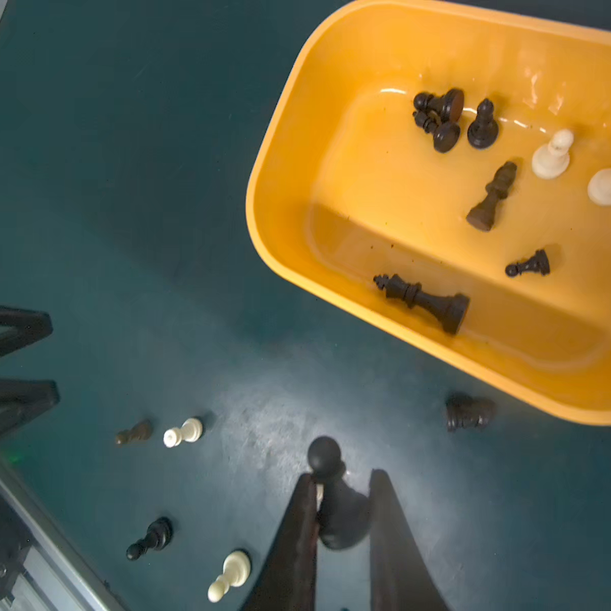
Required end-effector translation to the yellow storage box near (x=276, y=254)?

left: 36 mm; up: 17 mm; forward: 139 mm

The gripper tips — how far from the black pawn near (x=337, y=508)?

8 mm

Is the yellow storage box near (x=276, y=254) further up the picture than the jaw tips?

yes

